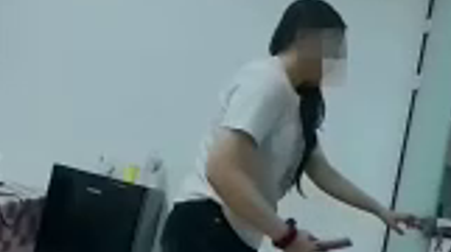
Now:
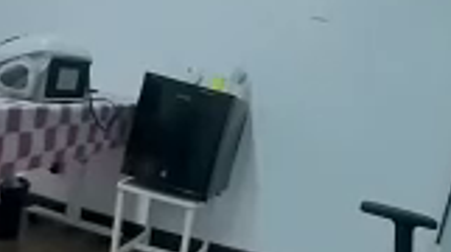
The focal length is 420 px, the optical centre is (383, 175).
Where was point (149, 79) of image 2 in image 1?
[58, 172]
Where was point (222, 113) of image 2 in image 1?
[136, 205]
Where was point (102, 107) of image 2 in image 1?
[8, 203]
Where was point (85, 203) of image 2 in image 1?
out of view
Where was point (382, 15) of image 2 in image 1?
hidden
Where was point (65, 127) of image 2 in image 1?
out of view
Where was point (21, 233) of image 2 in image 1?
out of view
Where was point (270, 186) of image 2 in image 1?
out of view
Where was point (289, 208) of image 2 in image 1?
out of view
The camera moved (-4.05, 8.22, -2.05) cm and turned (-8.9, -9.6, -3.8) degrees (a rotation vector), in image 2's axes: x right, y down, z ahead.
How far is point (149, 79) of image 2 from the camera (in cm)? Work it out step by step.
In image 1: (58, 172)
Lens distortion: too large to triangulate
Depth ≈ 170.6 cm
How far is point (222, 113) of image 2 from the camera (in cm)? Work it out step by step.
In image 1: (136, 205)
Lens distortion: too large to triangulate
Depth ≈ 177.2 cm
